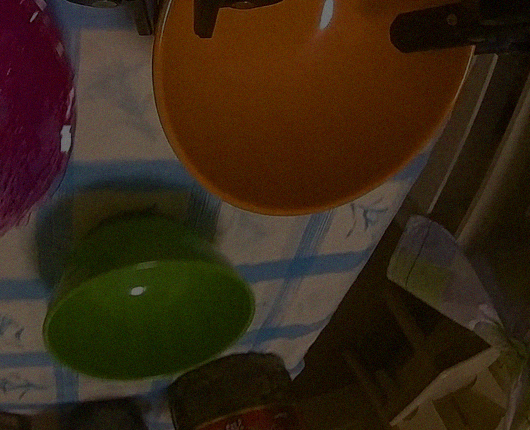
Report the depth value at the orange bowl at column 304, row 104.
~0.210 metres
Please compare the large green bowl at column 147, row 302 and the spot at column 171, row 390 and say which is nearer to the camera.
The large green bowl at column 147, row 302
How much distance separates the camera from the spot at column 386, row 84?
~0.204 metres
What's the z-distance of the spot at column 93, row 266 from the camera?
~0.263 metres
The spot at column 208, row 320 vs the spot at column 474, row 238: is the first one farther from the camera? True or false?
False
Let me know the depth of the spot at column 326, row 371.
~1.901 metres
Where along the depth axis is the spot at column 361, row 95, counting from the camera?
~0.209 metres
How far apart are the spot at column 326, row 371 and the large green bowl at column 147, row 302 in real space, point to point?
~1.682 metres
